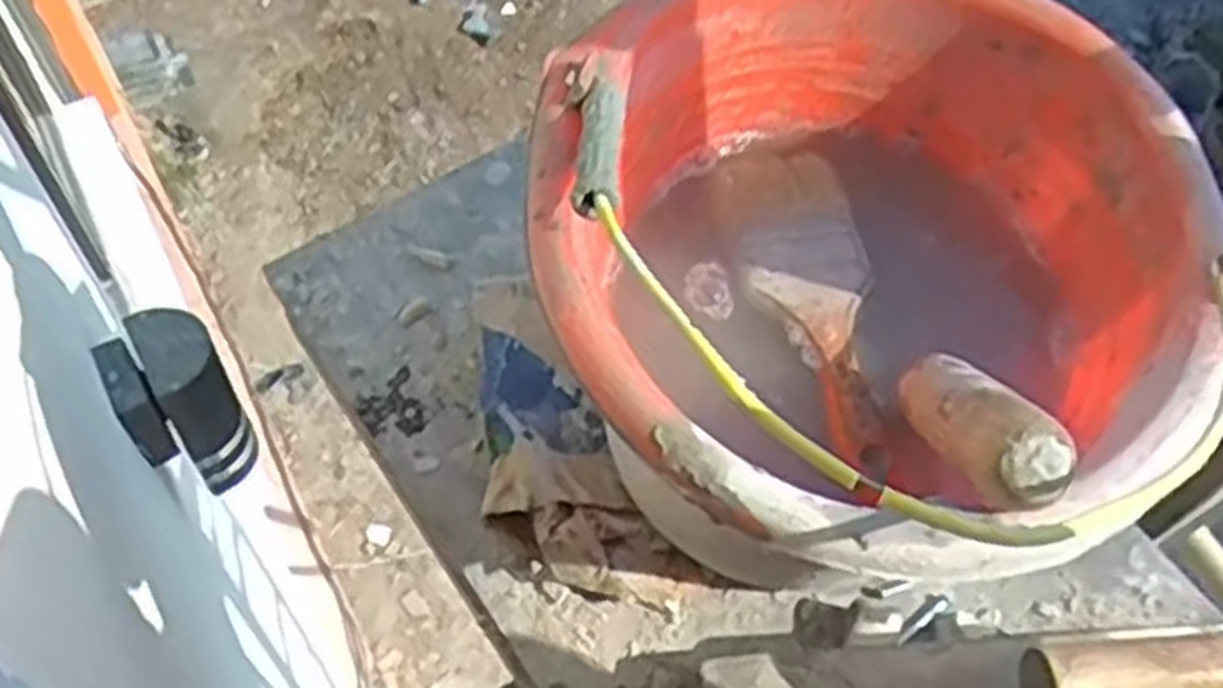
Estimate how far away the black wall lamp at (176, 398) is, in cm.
111.6
